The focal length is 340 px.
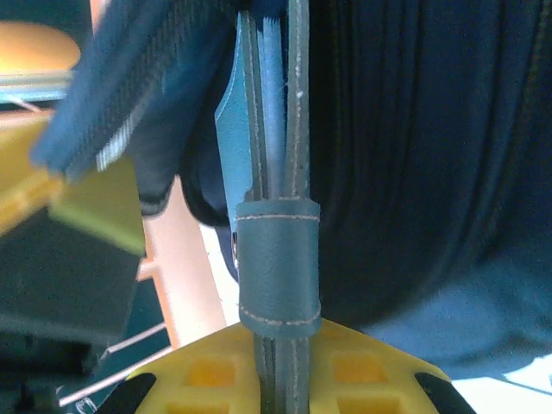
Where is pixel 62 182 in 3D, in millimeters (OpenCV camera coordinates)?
(-62, -8, 99)

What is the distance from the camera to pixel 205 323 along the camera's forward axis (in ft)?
2.443

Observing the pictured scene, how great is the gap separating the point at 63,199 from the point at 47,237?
0.037 feet

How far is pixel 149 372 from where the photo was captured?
6.4cm

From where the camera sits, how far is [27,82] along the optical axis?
2.178 ft

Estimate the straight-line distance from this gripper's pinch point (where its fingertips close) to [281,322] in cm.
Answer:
4.0

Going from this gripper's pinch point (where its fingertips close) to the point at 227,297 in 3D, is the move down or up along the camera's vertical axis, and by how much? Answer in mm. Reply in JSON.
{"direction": "down", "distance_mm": 133}

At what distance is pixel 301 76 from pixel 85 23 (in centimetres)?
68.0

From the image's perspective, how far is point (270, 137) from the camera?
0.218 feet

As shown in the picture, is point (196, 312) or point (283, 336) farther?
point (196, 312)

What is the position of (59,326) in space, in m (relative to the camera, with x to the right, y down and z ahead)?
(-0.066, 0.035, 0.103)

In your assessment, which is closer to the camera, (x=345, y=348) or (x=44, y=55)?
(x=345, y=348)

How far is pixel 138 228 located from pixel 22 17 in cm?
62.1

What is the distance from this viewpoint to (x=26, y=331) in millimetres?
98

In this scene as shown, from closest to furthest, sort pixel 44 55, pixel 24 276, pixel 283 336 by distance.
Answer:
pixel 283 336
pixel 24 276
pixel 44 55

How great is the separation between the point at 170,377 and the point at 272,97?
0.184 feet

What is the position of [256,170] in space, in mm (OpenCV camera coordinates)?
(-4, -8, 66)

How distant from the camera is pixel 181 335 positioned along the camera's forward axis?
72.8 centimetres

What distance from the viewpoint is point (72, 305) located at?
0.104 meters

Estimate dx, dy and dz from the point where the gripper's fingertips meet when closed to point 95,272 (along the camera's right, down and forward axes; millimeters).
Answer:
(-59, -15, 15)

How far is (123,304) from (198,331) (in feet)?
2.203

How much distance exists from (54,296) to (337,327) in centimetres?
8.2

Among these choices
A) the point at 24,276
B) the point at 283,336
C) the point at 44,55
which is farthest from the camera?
the point at 44,55

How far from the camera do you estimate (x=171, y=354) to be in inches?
2.78

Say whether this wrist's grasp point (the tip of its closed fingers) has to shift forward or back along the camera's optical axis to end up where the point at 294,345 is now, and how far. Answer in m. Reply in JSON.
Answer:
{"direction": "back", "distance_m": 0.036}

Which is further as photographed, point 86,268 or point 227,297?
point 227,297

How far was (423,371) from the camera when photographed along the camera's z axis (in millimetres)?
63
